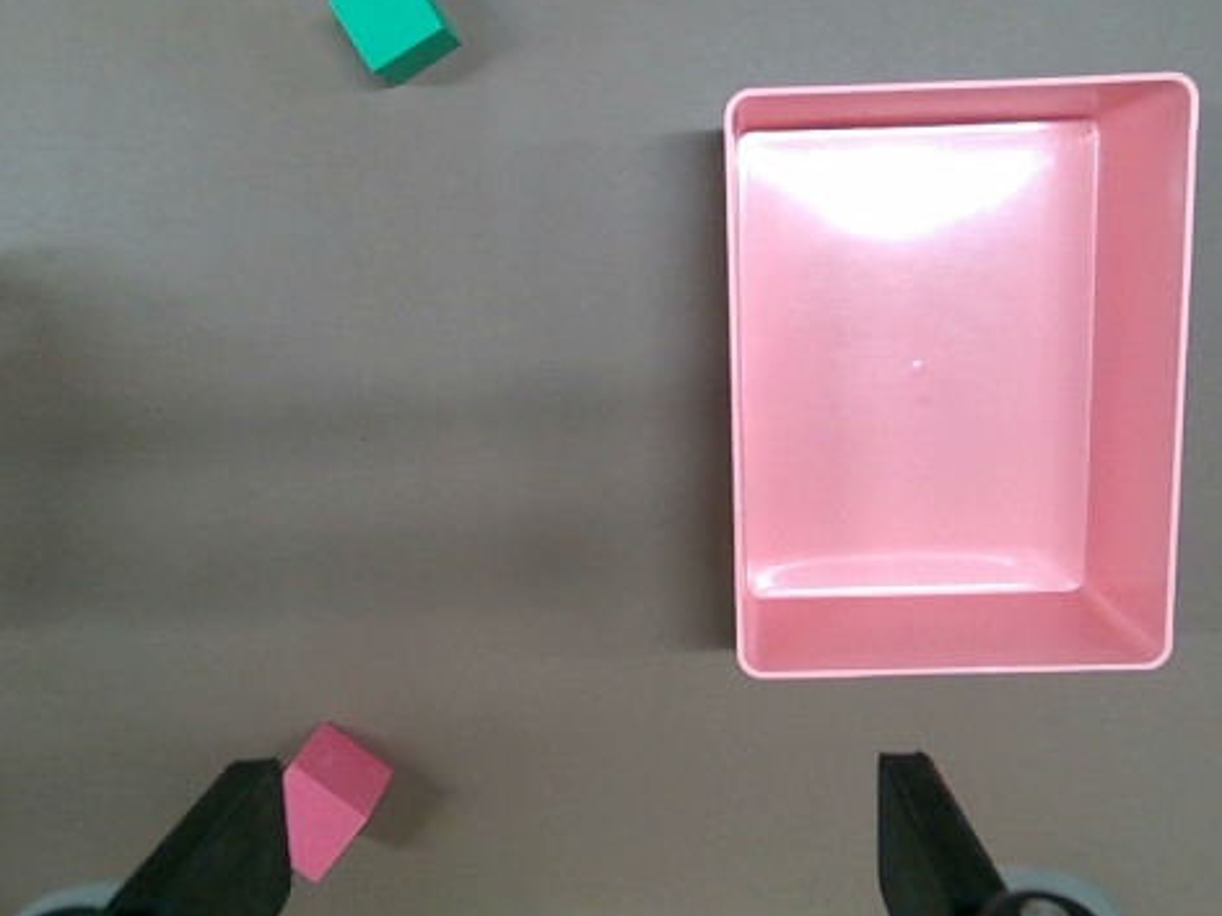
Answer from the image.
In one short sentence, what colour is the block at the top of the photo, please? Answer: The block at the top is green.
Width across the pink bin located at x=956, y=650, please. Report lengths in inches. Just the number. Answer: 10.1
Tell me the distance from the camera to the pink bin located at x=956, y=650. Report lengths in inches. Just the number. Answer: 22.9
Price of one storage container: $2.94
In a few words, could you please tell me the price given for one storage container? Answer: $2.94 per container
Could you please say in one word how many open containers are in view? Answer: One
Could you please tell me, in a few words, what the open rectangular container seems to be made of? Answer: Smooth, shiny plastic
